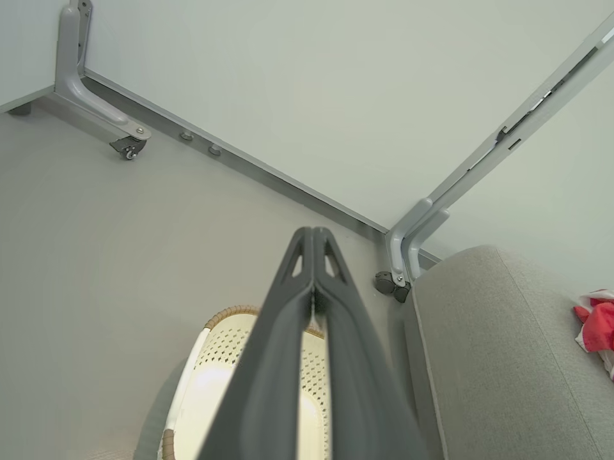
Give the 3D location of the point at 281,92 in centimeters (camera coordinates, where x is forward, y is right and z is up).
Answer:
(73.2, -5.9, 32.7)

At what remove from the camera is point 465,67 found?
0.67 meters

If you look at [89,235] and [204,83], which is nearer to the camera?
[89,235]

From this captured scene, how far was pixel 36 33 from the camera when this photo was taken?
0.51m

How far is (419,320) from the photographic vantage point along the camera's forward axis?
698 millimetres

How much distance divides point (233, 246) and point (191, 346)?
24.7 centimetres

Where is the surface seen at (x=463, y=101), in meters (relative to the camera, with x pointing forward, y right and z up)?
(0.721, 0.365, 0.301)

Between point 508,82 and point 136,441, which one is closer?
point 136,441

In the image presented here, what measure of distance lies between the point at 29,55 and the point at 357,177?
2.434 ft

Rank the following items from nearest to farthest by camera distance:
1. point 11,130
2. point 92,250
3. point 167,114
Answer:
1. point 92,250
2. point 11,130
3. point 167,114

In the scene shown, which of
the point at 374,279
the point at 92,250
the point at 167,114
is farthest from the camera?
the point at 374,279

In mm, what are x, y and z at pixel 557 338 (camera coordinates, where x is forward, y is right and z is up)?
(493, 397, -172)

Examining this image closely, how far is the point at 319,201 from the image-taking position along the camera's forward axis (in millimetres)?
1015

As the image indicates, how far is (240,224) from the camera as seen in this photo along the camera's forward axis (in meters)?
0.77

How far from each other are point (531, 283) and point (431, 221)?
376mm

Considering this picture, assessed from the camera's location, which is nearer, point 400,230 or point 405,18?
point 405,18

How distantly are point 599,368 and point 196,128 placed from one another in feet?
3.08

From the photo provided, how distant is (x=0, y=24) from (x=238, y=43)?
407 mm

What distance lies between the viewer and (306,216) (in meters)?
0.93

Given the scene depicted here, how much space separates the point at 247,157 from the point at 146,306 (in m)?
0.47

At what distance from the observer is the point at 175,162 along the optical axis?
79.4 centimetres

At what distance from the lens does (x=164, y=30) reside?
659mm

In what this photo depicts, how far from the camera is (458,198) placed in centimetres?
88.9
